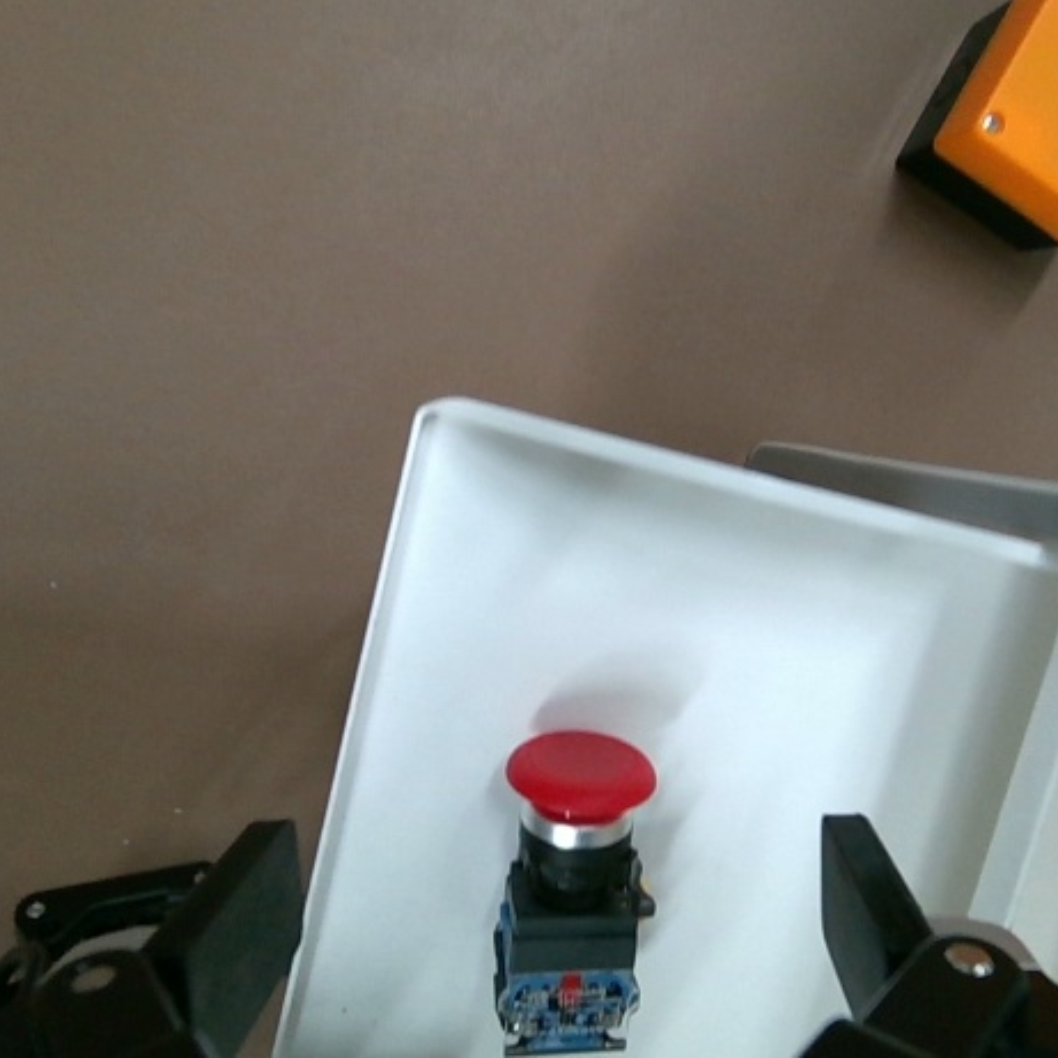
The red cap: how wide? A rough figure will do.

Approx. 36 mm.

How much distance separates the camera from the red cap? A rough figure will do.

Approx. 219 mm.

